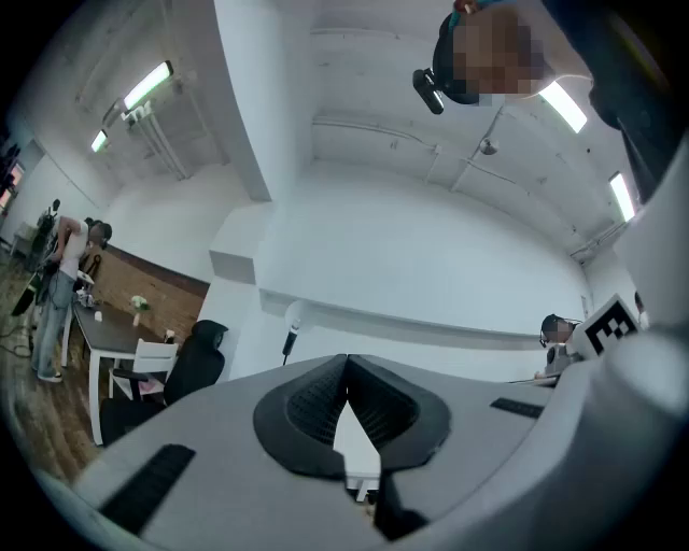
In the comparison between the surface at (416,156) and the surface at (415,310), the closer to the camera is the surface at (415,310).
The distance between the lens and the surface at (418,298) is 108 cm.
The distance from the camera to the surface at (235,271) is 102 cm.
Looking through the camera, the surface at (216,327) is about 82 cm away.
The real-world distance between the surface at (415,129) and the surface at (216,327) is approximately 225 cm.
